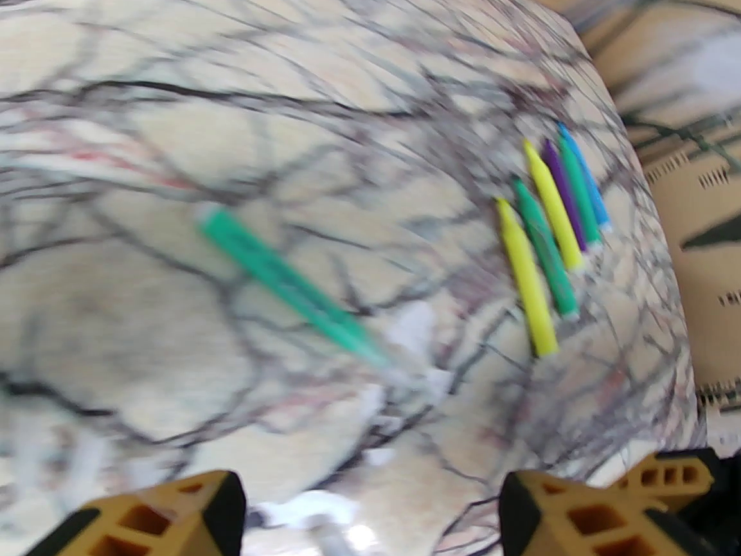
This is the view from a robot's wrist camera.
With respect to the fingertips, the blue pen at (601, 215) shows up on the right side of the frame.
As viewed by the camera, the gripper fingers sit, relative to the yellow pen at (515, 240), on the left.
